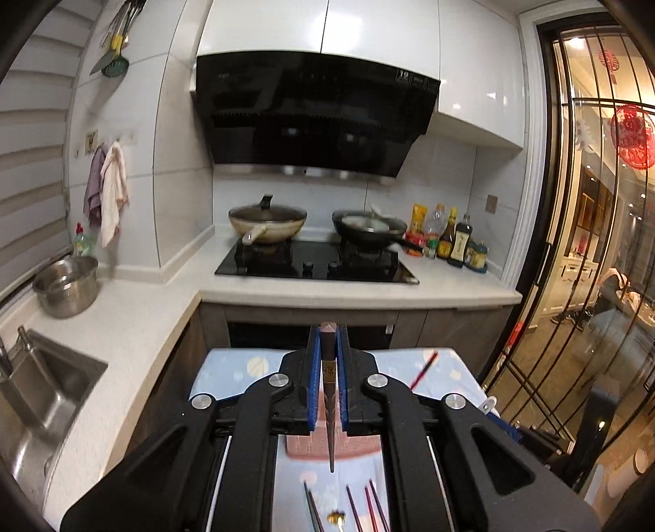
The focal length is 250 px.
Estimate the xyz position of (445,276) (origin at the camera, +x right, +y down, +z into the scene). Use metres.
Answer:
(0.512, 0.050, 1.021)

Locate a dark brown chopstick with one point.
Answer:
(329, 421)

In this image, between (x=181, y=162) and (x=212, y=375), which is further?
(x=181, y=162)

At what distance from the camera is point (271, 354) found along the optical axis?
0.56 m

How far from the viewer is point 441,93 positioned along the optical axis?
0.72 metres

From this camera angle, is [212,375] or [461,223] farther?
[461,223]

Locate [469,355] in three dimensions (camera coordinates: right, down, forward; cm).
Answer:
(68.0, 43.5, 102.2)

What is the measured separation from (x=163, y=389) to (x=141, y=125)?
725 millimetres

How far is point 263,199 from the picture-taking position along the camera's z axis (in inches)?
36.76

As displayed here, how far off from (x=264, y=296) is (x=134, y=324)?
1.320 ft

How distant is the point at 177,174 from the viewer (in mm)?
740

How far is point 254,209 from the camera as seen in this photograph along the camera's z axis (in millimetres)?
939

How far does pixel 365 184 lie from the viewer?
1.23 metres

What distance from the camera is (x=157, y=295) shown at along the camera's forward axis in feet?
2.10

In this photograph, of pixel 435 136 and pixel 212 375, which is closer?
pixel 212 375

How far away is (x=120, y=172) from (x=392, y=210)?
4.079 ft

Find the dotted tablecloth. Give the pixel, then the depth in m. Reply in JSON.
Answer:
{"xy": [245, 368], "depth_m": 0.523}

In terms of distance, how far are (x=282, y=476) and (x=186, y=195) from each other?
947mm

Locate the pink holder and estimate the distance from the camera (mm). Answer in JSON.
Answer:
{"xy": [303, 448], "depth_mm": 324}

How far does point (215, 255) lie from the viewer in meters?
0.97
